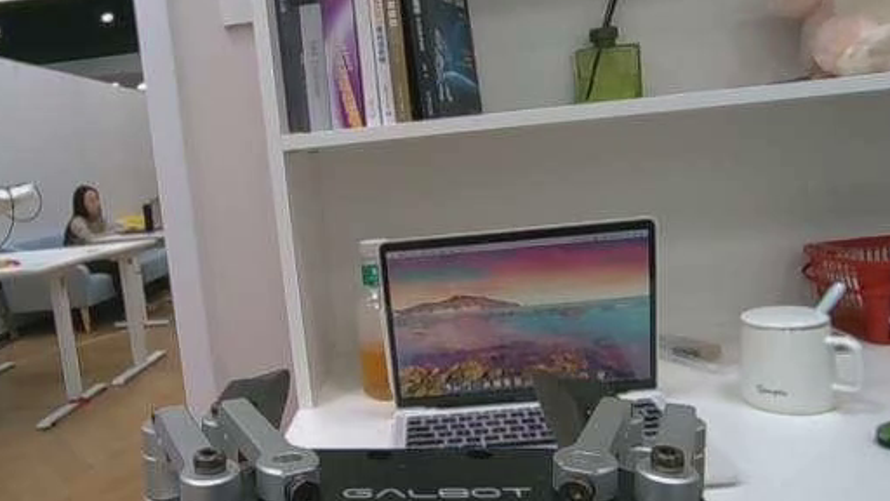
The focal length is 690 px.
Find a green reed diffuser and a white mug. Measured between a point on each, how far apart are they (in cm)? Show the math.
Green reed diffuser: at (607, 66), depth ≈ 93.4 cm
White mug: at (791, 374), depth ≈ 66.3 cm
Gap in the image plane ≈ 37.5 cm
Depth gap = 93.4 − 66.3 = 27.1 cm
Total distance = √(gap in the image plane² + depth gap²) = √(37.5² + 27.1²) = 46.3 cm
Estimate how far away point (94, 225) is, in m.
4.95
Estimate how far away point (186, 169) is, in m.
1.03
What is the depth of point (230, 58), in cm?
101.1
